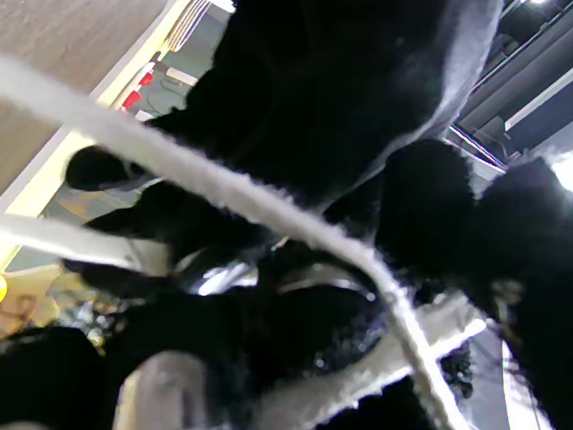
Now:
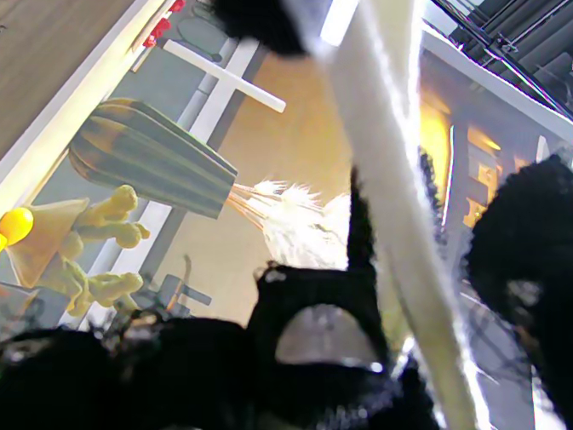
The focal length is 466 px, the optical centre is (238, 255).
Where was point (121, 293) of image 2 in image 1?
hidden
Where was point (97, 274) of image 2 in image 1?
hidden
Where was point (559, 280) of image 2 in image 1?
on the gripper
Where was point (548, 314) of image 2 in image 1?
on the gripper
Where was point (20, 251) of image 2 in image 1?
out of view
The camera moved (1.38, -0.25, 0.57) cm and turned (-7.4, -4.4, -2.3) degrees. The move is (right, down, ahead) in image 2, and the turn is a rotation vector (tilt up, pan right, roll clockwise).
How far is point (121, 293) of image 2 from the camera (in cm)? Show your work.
Same point in image 1: hidden, so can't triangulate
Estimated depth ≈ 48.0 cm
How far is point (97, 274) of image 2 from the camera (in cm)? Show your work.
Same point in image 1: hidden, so can't triangulate
Estimated depth ≈ 47.5 cm
